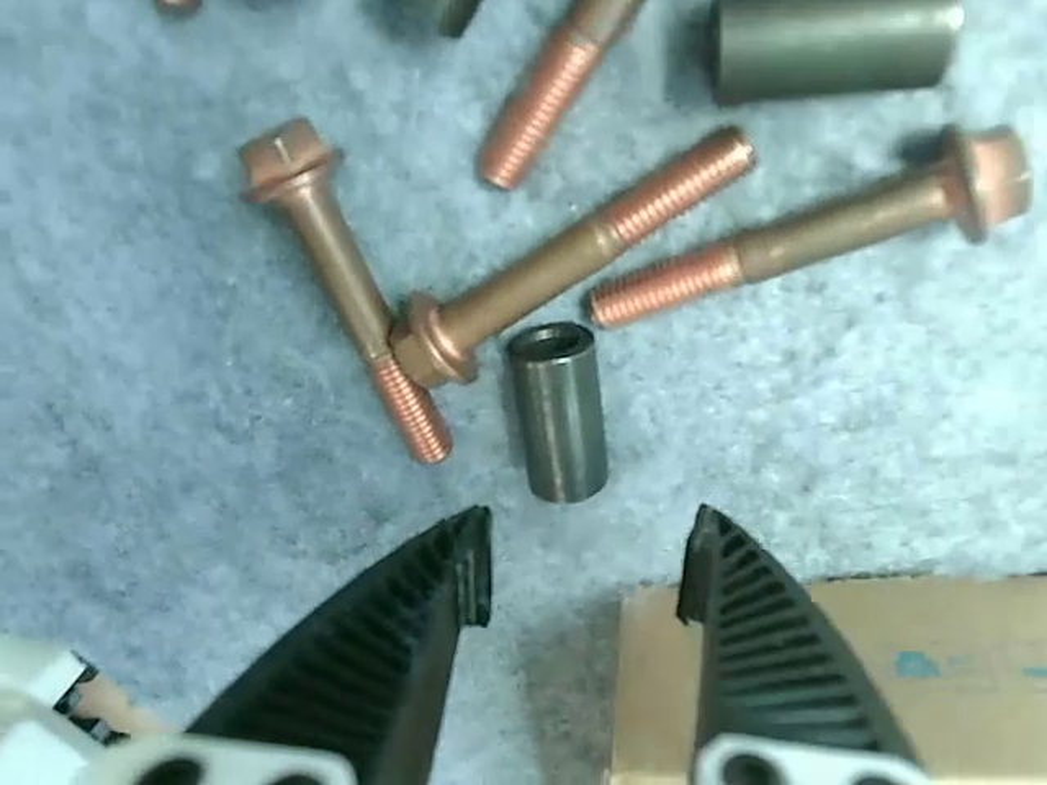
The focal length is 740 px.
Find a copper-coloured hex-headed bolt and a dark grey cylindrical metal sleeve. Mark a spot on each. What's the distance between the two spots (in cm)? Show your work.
Copper-coloured hex-headed bolt: pixel (573, 255), depth ≈ 13.5 cm
Dark grey cylindrical metal sleeve: pixel (557, 409), depth ≈ 14.4 cm
Gap in the image plane ≈ 2.9 cm
Depth gap = 14.4 - 13.5 = 0.9 cm
Total distance = √(gap in the image plane² + depth gap²) = √(2.9² + 0.9²) = 3.0 cm
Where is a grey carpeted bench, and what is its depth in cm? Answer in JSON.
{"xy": [195, 538], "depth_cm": 19.2}
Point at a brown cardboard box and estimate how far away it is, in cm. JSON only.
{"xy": [962, 707], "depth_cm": 13.9}
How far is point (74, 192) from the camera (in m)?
0.150
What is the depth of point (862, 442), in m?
0.156
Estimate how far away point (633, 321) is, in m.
0.145
